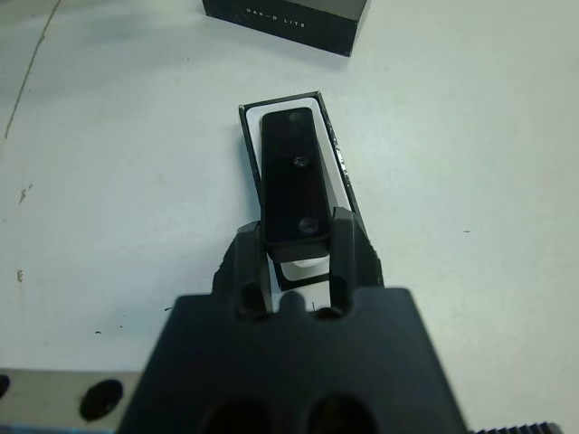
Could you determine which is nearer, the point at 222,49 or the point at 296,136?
the point at 296,136

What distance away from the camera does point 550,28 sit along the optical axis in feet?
0.674

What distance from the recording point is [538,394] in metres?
0.136

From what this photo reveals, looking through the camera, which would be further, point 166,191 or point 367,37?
point 367,37

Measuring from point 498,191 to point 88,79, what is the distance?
280 millimetres

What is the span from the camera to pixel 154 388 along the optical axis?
46 mm

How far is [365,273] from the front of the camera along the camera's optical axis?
7.7 centimetres

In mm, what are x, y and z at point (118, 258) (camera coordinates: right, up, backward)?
(-101, -14, -150)

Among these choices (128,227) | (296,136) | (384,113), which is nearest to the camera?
(296,136)

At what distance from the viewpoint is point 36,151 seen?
16.5 cm

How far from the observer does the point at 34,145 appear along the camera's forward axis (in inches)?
6.53

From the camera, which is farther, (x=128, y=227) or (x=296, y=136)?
(x=128, y=227)

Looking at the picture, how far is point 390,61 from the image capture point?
19.1cm

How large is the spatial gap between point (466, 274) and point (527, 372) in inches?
2.31

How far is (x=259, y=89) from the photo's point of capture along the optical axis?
181 millimetres

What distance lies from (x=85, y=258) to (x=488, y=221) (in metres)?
0.234

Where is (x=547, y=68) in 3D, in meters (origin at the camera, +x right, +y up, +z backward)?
(0.187, 0.123, -0.194)

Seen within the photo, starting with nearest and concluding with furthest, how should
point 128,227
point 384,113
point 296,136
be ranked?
point 296,136 → point 128,227 → point 384,113

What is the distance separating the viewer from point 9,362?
134 millimetres

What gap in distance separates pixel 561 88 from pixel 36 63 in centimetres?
38.0

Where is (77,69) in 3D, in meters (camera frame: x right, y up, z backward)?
(-0.154, 0.113, -0.182)

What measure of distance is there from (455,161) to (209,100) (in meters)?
0.165

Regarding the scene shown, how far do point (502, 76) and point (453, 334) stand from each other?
18.5 cm
